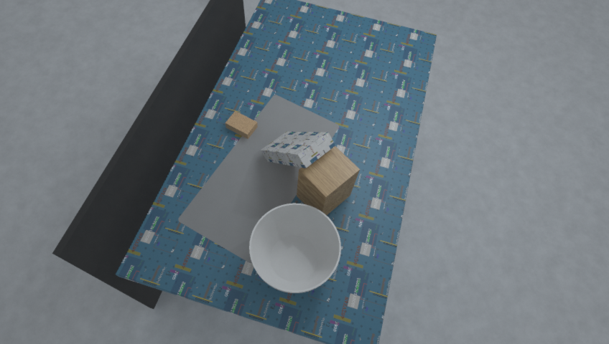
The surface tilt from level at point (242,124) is 0°.
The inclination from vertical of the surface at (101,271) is 0°.
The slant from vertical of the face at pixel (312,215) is 14°.
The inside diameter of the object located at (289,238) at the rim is 22.8 cm.
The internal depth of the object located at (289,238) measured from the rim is 11.6 cm.
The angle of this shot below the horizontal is 62°.
